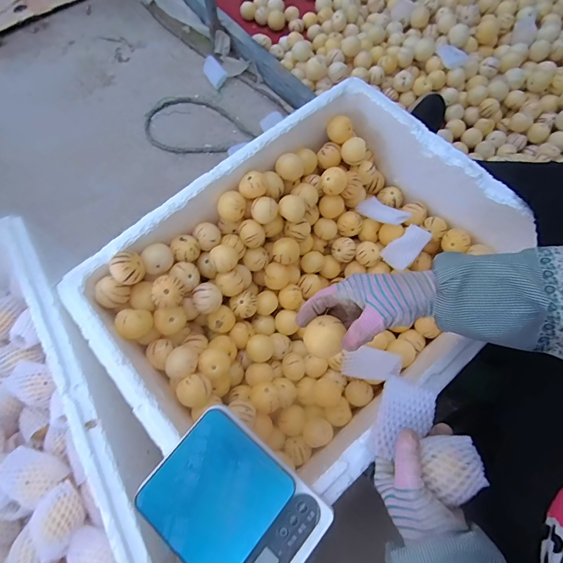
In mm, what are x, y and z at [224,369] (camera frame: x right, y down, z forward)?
(-82, 127, 521)

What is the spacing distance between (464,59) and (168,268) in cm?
100.9

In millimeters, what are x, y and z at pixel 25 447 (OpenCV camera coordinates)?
(-356, 231, 502)

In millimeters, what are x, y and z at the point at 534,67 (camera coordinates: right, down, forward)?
(688, -581, 983)

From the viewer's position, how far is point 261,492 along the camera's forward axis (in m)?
0.369

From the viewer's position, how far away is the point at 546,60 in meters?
0.994

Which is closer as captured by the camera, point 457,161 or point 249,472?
point 249,472

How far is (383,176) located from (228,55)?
0.771 m

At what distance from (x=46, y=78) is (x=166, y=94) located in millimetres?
426

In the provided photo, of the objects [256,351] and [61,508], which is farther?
[256,351]

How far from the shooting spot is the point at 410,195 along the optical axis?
69.6 cm

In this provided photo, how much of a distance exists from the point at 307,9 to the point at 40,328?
4.443ft

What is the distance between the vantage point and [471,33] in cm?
107.4

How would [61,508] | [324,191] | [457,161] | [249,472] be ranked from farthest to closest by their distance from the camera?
1. [324,191]
2. [457,161]
3. [61,508]
4. [249,472]

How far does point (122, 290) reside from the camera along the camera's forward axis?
51.0cm

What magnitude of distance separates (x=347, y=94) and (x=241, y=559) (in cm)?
67.7

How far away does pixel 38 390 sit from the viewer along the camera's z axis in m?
0.521

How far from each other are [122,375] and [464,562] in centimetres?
39.8

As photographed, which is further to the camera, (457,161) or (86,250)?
(86,250)

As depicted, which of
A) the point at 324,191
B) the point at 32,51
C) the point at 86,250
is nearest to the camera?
the point at 324,191

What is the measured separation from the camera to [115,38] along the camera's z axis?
1.258m

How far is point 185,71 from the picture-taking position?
1.138 meters

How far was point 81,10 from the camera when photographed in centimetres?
132.2
